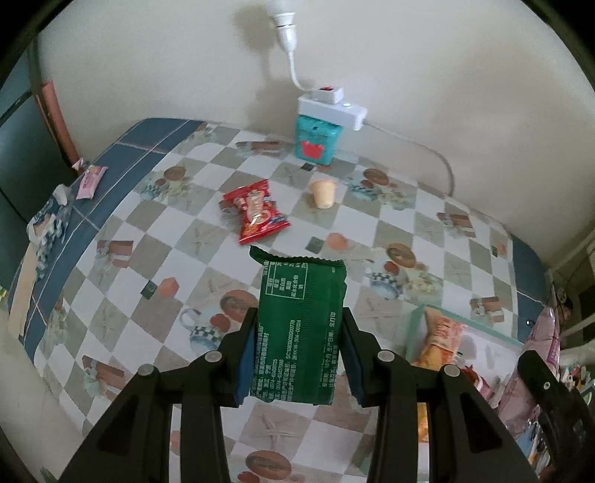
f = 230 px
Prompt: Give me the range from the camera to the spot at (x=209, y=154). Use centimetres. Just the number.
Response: 41.2

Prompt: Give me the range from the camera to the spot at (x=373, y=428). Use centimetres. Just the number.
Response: 20.3

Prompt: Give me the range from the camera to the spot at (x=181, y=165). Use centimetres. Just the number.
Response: 39.0

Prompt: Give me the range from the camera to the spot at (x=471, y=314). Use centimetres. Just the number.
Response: 28.0

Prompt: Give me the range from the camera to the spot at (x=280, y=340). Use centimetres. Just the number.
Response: 9.7

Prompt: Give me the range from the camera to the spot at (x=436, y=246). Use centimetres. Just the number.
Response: 33.9

